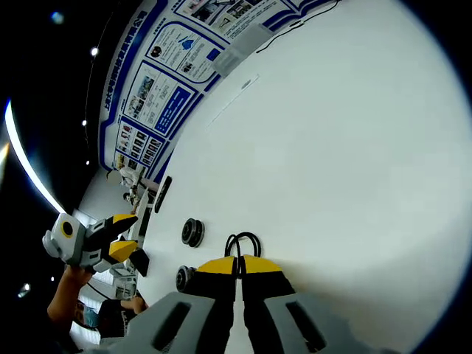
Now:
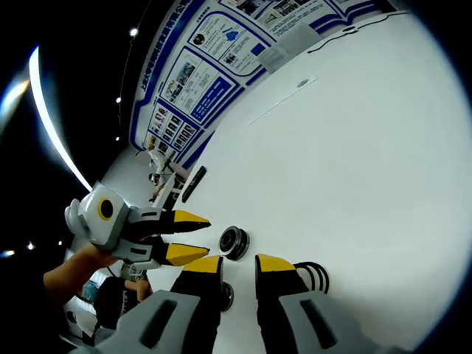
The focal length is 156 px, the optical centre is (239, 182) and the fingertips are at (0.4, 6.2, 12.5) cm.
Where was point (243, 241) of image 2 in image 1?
[199, 229]
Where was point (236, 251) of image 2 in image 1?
[194, 238]
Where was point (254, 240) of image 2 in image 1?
[208, 227]
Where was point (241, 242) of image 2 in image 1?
[197, 229]
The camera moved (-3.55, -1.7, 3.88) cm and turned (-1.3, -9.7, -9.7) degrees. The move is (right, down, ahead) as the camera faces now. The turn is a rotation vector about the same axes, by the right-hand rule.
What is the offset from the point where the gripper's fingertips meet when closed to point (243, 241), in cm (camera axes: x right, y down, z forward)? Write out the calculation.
In image 1: (199, 229)
Lens distortion: too large to triangulate
Depth by eye ≈ 17.8 cm
Right of the camera ≈ 0.6 cm
Down from the camera ≈ 7.1 cm
Offset = (right, down, depth) − fingertips = (0.6, 7.1, 17.8) − (0.4, 6.2, 12.5) = (0.2, 0.9, 5.3) cm
Would closing now pinch that exact spot? no
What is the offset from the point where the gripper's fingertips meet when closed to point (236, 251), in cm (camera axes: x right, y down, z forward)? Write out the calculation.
In image 1: (194, 238)
Lens distortion: small
Without the rotation = (194, 238) rotated by (1.3, 9.7, 9.7) degrees = (214, 226)
Shift in y = 226 − 251 = -25 px
Pixels from centre = 226 − 182 = 44 px
Depth = (focal length × move down − pixels from centre × move ahead) ÷ shift = (156 × (-1.7) − 44 × 3.88) ÷ (-25) = (-265.2 − 170.72) ÷ (-25) = -435.92 ÷ (-25) = 17.4 cm
Right of the camera ≈ -0.3 cm
Down from the camera ≈ 8.2 cm
Offset = (right, down, depth) − fingertips = (-0.3, 8.2, 17.4) − (0.4, 6.2, 12.5) = (-0.7, 2.0, 4.9) cm
Would closing now pinch that exact spot? no
